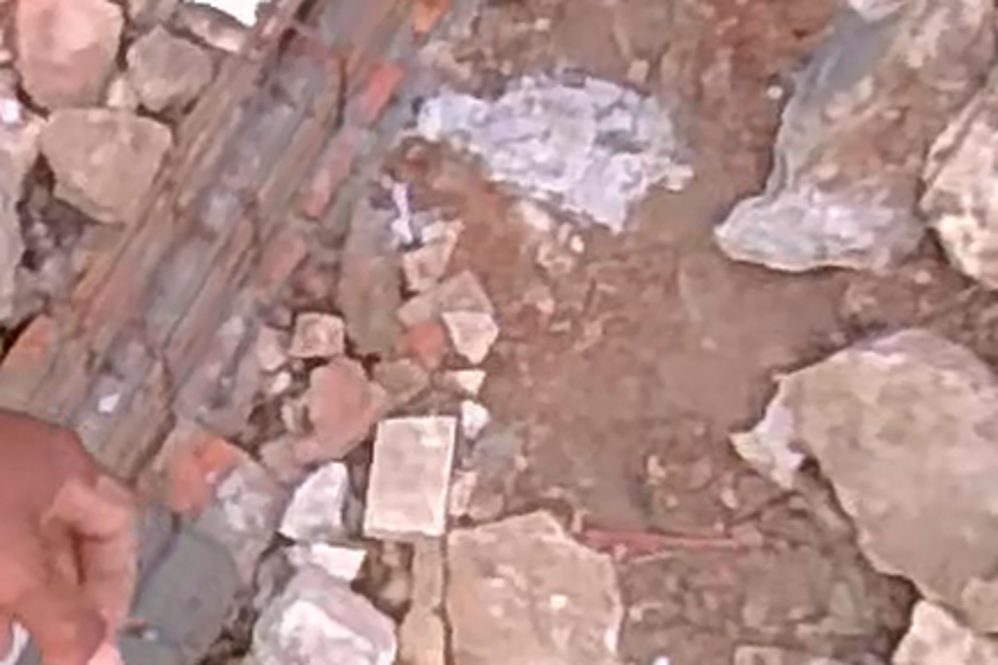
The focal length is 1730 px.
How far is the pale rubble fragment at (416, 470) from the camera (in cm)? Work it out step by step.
Endpoints: (417, 415), (402, 540)
True size ≈ 11.1 cm
Size in pixels = √((417 - 402)² + (540 - 415)²) = 126 px
Distance = focal length × true size / size in pixels = 1730 × 11.1 / 126 = 152.4 cm
